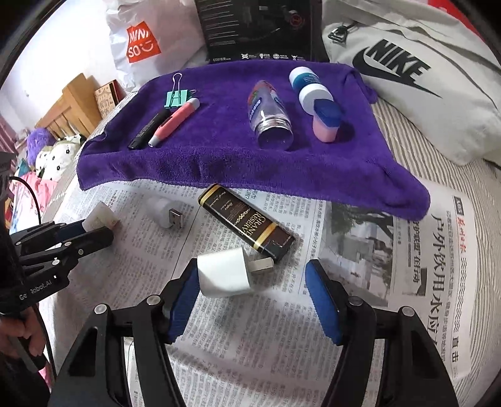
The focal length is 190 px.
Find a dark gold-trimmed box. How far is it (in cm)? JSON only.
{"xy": [247, 222], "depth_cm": 13.2}
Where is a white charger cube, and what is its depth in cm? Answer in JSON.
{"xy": [224, 272], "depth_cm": 10.3}
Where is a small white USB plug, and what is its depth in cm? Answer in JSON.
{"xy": [164, 213], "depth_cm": 13.5}
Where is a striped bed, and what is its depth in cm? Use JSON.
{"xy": [407, 141], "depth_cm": 16.7}
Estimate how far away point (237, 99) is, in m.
0.218
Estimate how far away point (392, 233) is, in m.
0.121
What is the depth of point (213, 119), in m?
0.203
